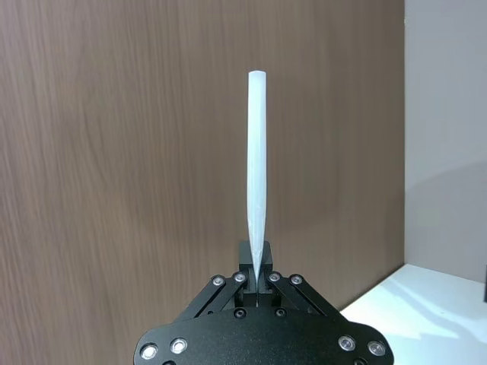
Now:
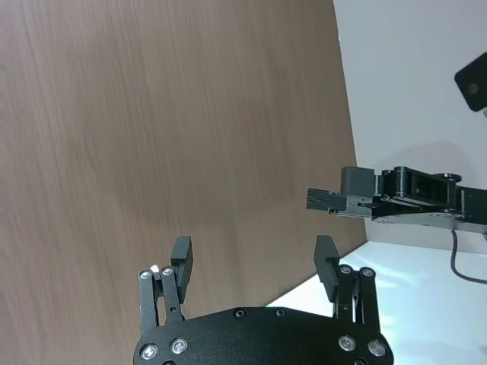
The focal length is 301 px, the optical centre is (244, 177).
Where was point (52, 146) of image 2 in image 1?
[36, 123]
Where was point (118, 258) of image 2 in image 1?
[120, 290]
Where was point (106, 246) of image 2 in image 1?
[104, 273]
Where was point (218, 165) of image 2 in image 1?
hidden
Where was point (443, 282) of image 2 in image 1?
out of view
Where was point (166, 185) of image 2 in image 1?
[192, 189]
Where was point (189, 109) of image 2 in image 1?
[231, 88]
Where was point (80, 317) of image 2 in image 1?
out of view
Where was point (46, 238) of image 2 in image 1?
[15, 262]
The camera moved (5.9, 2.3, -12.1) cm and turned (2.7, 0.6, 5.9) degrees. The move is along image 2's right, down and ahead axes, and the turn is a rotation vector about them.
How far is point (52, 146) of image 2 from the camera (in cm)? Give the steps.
Same point in image 1: (36, 123)
Lens distortion: small
Corrected for the turn = (36, 123) rotated by (-2.7, -0.6, -5.9) degrees = (29, 159)
Shift in x = 29 - 52 = -23 px
Pixels from centre = 29 - 244 = -215 px
Depth = (focal length · move right - pixels from centre · move ahead) / shift = (301 · 5.9 - (-215) · (-12.1)) / (-23) = (1775.9 - 2601.5) / (-23) = -825.6 / (-23) = 35.9 cm
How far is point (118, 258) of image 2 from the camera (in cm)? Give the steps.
Same point in image 1: (120, 290)
Lens distortion: small
Corrected for the turn = (120, 290) rotated by (-2.7, -0.6, -5.9) degrees = (127, 320)
Shift in y = 320 - 258 = 62 px
Pixels from centre = 320 - 177 = 143 px
Depth = (focal length · move down - pixels from centre · move ahead) / shift = (301 · 2.3 - 143 · (-12.1)) / 62 = (692.3 - (-1730.3)) / 62 = 2422.6 / 62 = 39.1 cm
